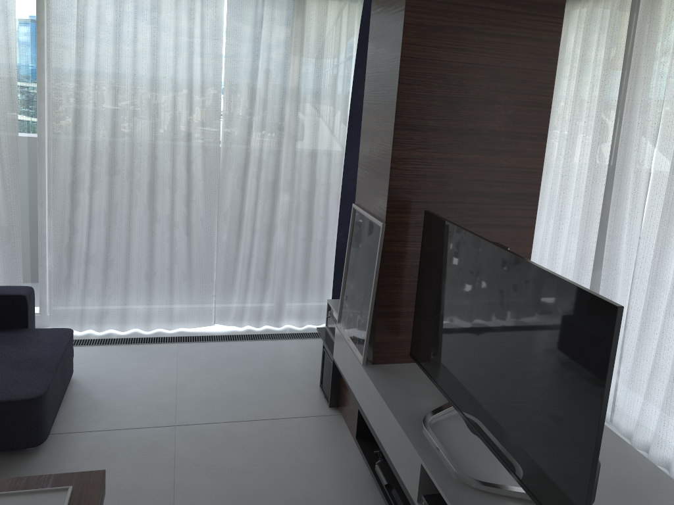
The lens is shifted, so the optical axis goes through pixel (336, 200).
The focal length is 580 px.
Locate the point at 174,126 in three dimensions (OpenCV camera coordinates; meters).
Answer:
(-1.11, -0.51, 3.98)

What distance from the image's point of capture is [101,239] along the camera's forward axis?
4.03 meters

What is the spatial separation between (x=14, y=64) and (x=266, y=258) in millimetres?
2103

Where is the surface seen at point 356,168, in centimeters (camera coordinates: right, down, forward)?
(15, -24, 437)

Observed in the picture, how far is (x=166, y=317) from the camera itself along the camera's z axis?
4218 mm

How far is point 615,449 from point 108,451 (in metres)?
2.26

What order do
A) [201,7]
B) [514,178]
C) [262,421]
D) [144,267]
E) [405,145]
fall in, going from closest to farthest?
1. [405,145]
2. [514,178]
3. [262,421]
4. [201,7]
5. [144,267]

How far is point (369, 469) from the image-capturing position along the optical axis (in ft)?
8.62

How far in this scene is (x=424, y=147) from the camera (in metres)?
2.67

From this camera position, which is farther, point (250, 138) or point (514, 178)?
point (250, 138)

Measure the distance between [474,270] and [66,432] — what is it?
87.2 inches

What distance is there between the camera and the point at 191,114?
3960 mm

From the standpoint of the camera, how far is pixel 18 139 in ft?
12.8

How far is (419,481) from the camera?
210 centimetres

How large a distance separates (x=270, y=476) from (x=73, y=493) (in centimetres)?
96

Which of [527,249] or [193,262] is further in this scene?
[193,262]

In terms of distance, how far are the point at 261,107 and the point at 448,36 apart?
1.84m

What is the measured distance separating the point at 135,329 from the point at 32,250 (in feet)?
2.97

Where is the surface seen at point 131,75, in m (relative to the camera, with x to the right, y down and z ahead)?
(-1.36, -0.83, 3.86)

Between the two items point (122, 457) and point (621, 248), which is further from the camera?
point (621, 248)

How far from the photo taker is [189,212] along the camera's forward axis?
4080mm

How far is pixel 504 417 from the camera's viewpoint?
6.37ft

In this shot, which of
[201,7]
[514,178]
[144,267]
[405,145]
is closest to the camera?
[405,145]
